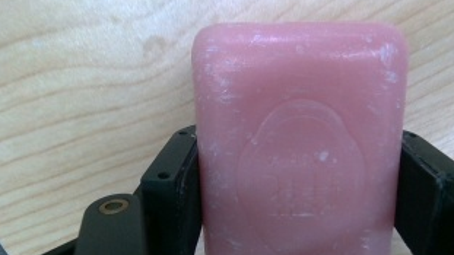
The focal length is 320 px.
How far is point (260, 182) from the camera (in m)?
0.07
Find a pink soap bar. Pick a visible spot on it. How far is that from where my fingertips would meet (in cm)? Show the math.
Where the fingertips would meet: pixel (289, 150), depth ~ 11.2 cm
Pink soap bar: pixel (301, 82), depth ~ 6.9 cm
Forward = object depth - fingertip depth = 6.9 - 11.2 = -4.3 cm
Right of the fingertips ~ -0.1 cm
Down from the fingertips ~ -1.5 cm
Total distance = sqrt(forward**2 + right**2 + down**2) = sqrt((-4.3)**2 + (-0.1)**2 + (-1.5)**2) = 4.6 cm
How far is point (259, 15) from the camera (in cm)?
10.3
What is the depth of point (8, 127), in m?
0.12
